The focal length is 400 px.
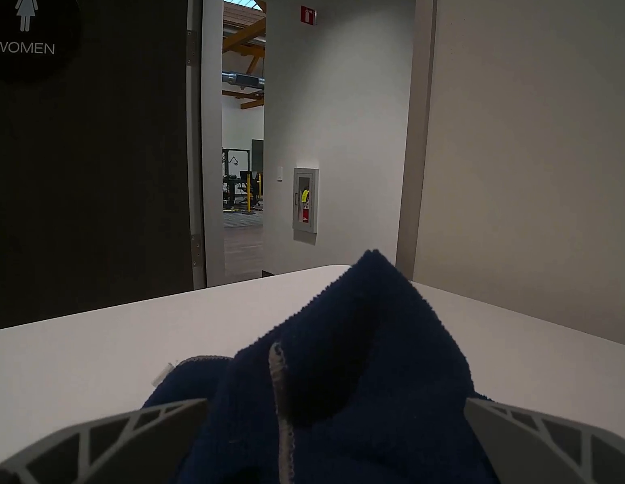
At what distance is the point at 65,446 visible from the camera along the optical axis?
0.230 feet

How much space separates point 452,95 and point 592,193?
0.231 m

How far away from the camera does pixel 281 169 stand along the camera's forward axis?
11.136ft

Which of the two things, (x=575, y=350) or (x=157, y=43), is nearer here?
(x=575, y=350)

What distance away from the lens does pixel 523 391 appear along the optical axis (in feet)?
0.842

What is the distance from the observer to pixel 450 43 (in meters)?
0.542

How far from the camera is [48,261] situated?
102.2cm

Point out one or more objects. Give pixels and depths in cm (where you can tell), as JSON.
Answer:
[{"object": "navy-blue cloth", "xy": [356, 467]}, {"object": "dark door", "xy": [22, 27], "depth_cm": 89.7}]

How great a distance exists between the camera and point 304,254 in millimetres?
3257

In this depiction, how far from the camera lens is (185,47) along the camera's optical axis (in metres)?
1.216

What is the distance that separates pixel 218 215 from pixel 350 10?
206.4 centimetres

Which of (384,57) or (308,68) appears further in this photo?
(308,68)

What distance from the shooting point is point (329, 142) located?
115.39 inches

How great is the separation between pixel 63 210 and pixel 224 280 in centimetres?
57.7

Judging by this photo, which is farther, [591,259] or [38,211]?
[38,211]

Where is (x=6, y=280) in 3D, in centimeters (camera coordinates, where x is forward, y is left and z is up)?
(95.8, 80.2, -8.4)

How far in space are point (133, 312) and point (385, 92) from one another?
2.461 metres

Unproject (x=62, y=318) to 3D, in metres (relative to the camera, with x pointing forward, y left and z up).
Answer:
(0.346, 0.231, -0.066)
